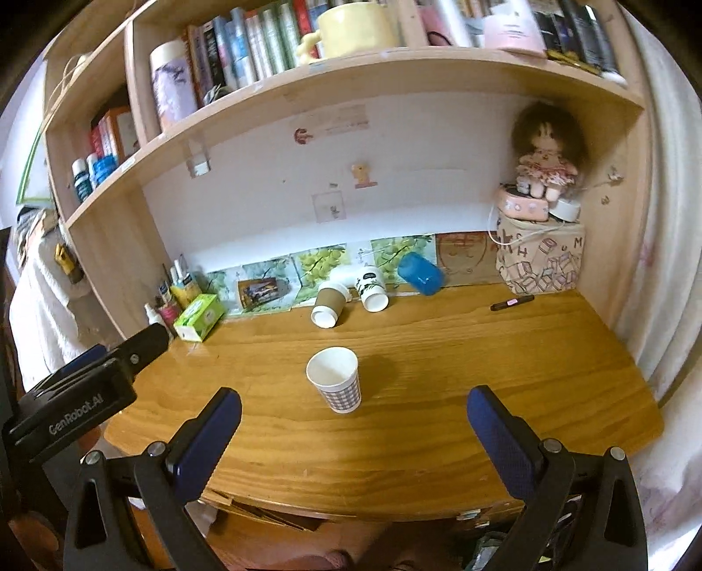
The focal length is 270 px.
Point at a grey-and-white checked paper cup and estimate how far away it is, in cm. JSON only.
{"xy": [332, 369], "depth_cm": 38.4}
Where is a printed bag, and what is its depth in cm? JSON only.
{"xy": [542, 262], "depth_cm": 46.5}
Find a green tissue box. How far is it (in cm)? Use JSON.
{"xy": [205, 310], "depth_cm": 62.6}
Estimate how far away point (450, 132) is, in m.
0.46
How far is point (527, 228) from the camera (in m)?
0.43
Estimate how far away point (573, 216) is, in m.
0.41
